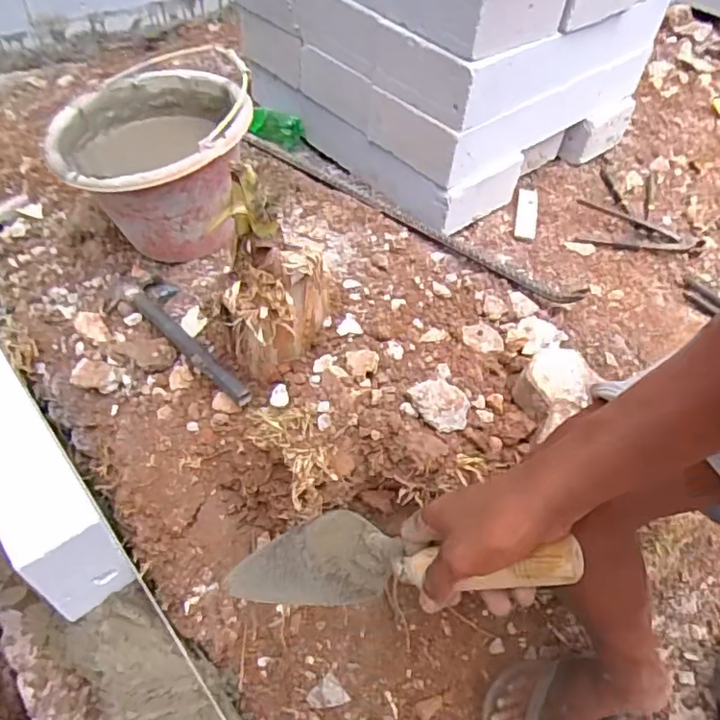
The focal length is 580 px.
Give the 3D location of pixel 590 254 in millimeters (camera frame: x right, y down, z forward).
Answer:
(422, -192, 1052)

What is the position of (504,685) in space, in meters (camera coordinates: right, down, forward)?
(0.203, 0.458, 0.809)

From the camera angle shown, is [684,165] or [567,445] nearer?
[567,445]

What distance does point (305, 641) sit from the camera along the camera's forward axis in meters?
0.85

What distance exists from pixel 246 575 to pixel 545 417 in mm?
445

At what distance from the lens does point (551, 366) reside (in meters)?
0.79

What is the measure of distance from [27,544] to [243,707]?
0.37m

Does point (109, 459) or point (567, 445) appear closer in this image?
point (567, 445)

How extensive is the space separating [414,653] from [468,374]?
0.42 metres

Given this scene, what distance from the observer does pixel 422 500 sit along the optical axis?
2.436ft

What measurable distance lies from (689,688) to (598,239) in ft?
2.46

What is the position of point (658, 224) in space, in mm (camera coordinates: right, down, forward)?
(580, -264, 1121)

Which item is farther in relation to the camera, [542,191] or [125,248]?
[542,191]

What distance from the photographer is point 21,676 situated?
0.81 meters

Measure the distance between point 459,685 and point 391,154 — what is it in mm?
863

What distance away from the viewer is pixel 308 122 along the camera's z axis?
1154 mm

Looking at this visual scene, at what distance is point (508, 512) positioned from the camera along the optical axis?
1.215ft

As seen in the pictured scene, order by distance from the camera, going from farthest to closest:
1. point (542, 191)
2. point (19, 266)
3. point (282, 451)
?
point (542, 191) > point (19, 266) > point (282, 451)

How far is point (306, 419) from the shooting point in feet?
2.44

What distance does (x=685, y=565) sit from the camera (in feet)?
2.86

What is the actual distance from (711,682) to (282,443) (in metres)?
0.70

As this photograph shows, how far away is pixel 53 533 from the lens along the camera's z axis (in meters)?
0.70

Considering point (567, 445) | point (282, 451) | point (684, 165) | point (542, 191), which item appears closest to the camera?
point (567, 445)
